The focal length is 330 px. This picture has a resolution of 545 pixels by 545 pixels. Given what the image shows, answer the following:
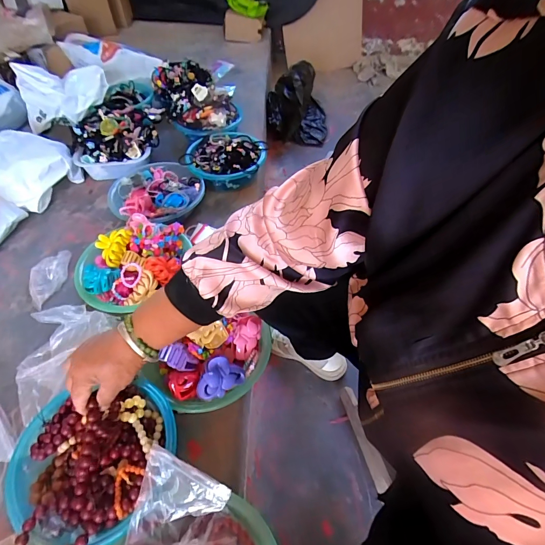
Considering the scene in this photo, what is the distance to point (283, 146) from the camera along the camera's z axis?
1436mm

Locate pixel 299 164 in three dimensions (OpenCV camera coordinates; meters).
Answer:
(0.115, -0.457, 1.413)

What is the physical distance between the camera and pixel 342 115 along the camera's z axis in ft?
5.20

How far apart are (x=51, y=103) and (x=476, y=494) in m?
1.38

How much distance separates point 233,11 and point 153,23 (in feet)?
2.04

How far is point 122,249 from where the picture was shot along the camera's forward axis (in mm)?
707

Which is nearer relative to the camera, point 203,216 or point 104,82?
point 203,216

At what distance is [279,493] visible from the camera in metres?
0.67

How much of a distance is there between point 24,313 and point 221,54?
1524mm

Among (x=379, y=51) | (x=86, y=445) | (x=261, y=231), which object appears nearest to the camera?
(x=261, y=231)

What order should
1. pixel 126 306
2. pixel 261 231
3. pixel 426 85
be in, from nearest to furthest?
pixel 426 85
pixel 261 231
pixel 126 306

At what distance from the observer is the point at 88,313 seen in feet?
2.16

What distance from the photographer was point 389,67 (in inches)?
75.98

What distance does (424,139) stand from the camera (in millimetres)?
198

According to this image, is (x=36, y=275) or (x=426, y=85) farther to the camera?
(x=36, y=275)

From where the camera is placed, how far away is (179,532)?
45.3 centimetres

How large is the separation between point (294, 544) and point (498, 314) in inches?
25.61

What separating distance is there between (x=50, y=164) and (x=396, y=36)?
2032mm

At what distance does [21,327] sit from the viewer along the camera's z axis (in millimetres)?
687

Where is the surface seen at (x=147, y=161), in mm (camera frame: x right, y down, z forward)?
(-369, -328, 983)

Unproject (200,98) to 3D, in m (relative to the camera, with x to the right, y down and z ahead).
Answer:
(-0.231, -0.554, 1.065)

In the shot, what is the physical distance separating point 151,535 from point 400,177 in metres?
0.51
